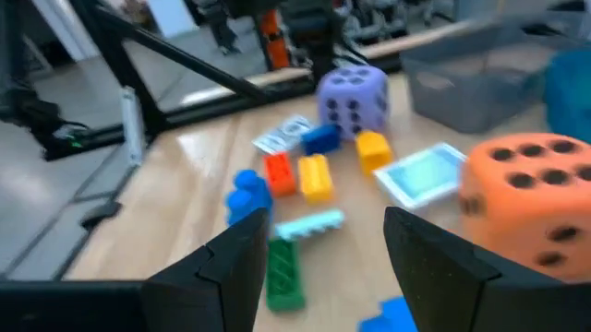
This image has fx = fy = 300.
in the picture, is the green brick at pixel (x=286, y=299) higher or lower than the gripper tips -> Lower.
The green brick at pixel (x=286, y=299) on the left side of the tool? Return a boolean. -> True
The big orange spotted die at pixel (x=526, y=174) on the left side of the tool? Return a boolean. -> False
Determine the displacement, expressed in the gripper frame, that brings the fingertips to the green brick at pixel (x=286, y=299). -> 1.9 centimeters to the left / 12.7 centimeters down / 9.0 centimeters forward.
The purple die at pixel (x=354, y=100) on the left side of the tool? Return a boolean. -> False
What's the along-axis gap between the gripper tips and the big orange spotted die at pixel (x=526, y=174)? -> 8.9 centimeters.
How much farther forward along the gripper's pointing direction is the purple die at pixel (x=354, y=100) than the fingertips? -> 28.7 centimeters.
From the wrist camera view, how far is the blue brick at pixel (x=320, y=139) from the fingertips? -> 30.0 centimeters.
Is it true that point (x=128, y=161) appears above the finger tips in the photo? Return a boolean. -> True.
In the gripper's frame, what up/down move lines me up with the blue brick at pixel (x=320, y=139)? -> 5.1 centimeters down.
